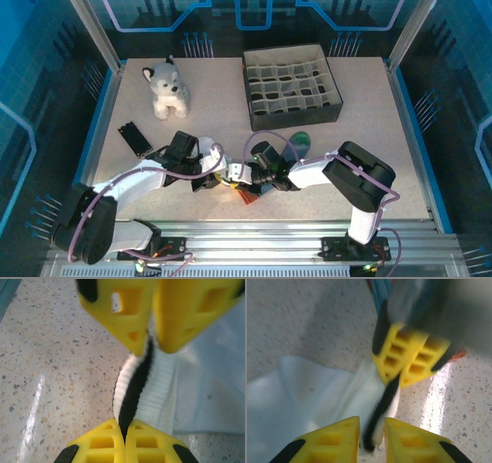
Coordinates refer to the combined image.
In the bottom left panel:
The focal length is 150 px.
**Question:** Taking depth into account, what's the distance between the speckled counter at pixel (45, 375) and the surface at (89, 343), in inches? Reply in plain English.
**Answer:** Straight-line distance, the speckled counter at pixel (45, 375) to the surface at (89, 343): 1.8 in.

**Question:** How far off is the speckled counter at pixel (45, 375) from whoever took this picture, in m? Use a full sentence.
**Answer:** The camera is separated from the speckled counter at pixel (45, 375) by 0.117 m.

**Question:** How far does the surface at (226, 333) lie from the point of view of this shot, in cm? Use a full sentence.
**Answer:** In camera coordinates, the surface at (226, 333) has a depth of 16.0 cm.

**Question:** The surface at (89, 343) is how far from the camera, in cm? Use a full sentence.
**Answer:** The camera sees the surface at (89, 343) at a depth of 13.5 cm.

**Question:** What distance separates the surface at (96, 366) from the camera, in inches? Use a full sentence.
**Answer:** The surface at (96, 366) sits 4.9 in from the camera.

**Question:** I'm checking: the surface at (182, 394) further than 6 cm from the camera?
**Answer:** yes

